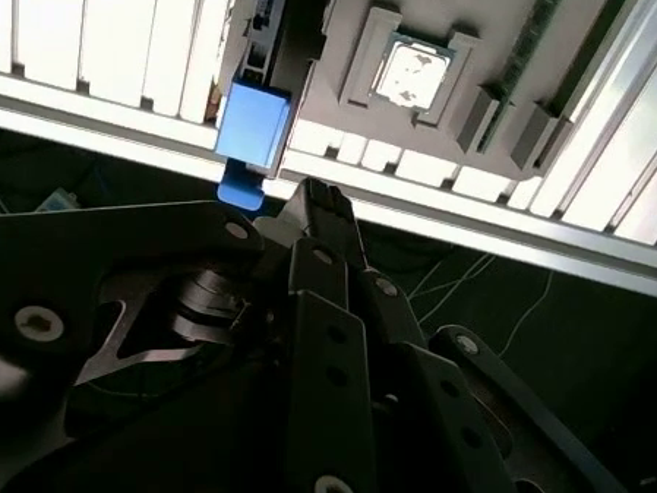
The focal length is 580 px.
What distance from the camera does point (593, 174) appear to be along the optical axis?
38.8cm

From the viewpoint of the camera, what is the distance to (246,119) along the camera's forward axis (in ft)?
0.63

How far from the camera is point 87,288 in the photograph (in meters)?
0.08

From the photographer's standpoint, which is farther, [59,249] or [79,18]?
[79,18]

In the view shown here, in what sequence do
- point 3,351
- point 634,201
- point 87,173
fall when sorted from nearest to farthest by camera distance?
point 3,351
point 634,201
point 87,173

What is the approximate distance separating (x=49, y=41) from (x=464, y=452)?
339 millimetres

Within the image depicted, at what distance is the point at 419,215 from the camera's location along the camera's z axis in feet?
1.31

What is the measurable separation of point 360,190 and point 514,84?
0.12 m

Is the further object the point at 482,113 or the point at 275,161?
the point at 482,113

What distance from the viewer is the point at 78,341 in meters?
0.07

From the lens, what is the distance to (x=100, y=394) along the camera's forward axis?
5.201 ft

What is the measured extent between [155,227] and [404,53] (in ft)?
0.83

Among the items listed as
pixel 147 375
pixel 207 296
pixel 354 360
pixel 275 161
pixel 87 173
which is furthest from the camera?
pixel 147 375

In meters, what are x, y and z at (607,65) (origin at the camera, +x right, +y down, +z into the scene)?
(0.161, -0.105, 0.351)

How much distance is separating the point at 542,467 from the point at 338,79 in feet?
0.90

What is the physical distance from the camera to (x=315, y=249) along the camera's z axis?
0.13m

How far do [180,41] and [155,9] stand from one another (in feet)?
0.07

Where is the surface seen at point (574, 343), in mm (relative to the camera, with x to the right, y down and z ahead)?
(661, 262, 1620)

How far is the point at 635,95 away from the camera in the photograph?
0.36 m

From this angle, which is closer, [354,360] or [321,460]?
[321,460]

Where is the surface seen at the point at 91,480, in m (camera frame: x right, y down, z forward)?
(-0.026, 0.026, 0.061)

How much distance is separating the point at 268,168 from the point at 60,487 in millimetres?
155

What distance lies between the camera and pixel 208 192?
1297mm
